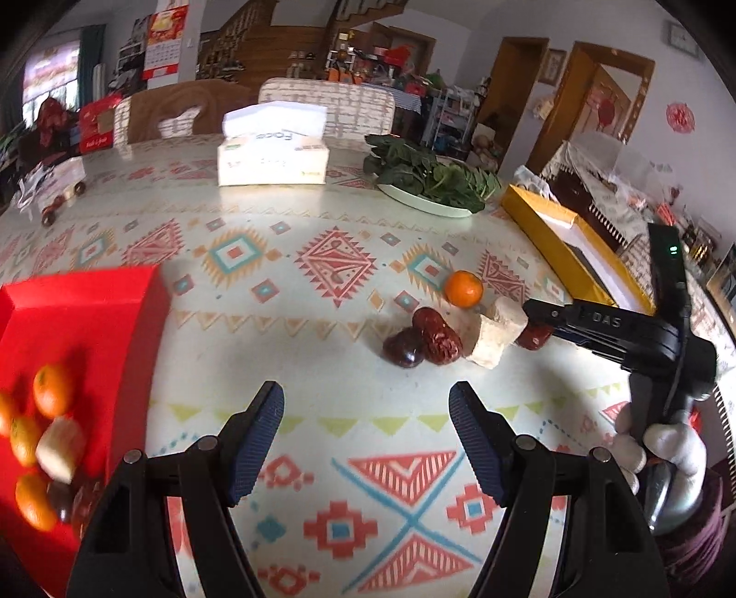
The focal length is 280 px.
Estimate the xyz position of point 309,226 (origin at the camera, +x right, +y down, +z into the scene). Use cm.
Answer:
(-5.8, -8.5, 27.3)

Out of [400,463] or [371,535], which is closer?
[371,535]

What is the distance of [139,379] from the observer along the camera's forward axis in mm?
118

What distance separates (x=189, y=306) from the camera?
0.589 ft

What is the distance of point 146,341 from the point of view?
133 millimetres

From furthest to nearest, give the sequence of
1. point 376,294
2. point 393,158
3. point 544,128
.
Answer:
point 544,128
point 393,158
point 376,294

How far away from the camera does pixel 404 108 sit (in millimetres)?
2181

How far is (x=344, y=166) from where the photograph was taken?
406 mm

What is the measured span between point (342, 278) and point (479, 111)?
3.98 m

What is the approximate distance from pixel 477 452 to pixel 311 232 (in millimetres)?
243

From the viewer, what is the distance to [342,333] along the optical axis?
195 millimetres

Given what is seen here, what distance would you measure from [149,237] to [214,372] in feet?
0.59

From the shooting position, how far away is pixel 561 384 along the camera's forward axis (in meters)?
0.20

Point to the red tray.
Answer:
[83, 331]

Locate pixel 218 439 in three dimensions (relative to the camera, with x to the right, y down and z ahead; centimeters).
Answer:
(-4.4, 3.9, 7.0)

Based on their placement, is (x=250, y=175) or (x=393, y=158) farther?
(x=393, y=158)

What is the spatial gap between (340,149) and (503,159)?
3004 mm

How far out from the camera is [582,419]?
0.18 metres
